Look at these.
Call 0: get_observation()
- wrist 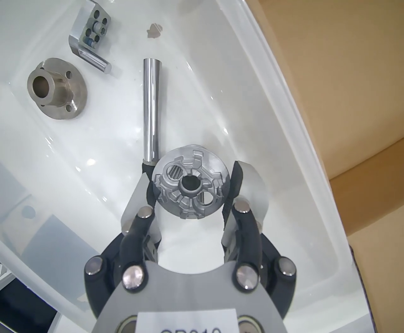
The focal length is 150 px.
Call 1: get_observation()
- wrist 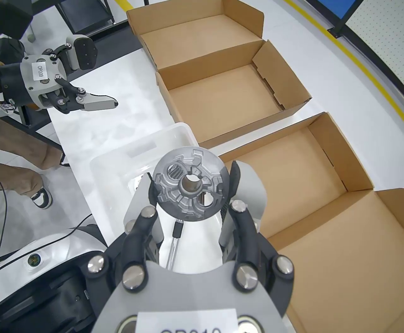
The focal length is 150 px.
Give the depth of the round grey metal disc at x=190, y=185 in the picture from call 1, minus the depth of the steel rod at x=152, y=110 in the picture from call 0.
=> -0.034 m
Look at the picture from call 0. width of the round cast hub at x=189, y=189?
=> about 0.056 m
